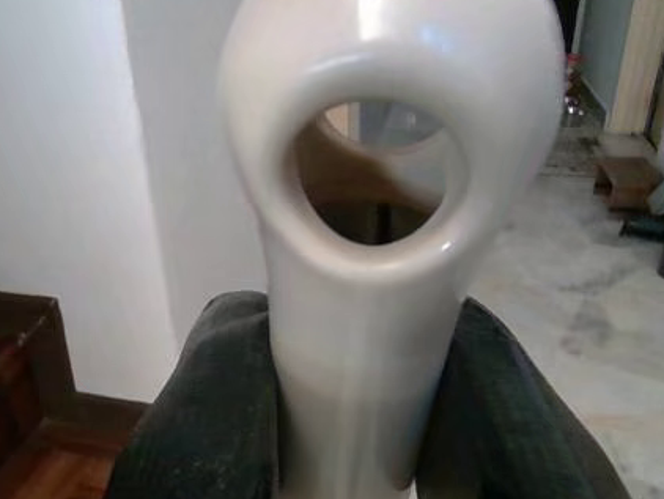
The point at (339,432) appears at a camera distance of 7 cm.
Comparing how far the point at (346,417) and the point at (184,284) are from the camera, the farther is the point at (184,284).
Seen from the camera, the point at (60,236) lies at a depth of 81 cm.
The depth of the point at (444,339) is 7 cm.
The point at (430,392) is at a depth of 7 cm.
